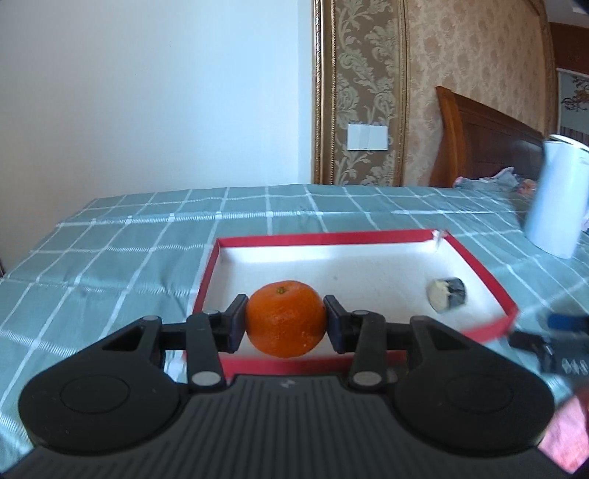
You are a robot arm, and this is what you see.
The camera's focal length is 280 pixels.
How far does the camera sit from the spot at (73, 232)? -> approximately 41.1 centimetres
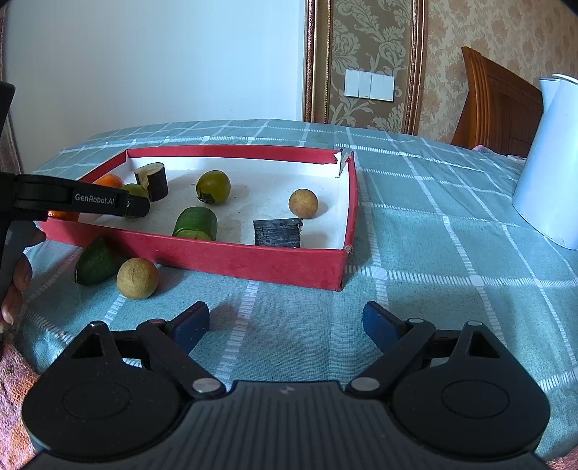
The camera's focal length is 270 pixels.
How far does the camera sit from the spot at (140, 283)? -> approximately 15.5 centimetres
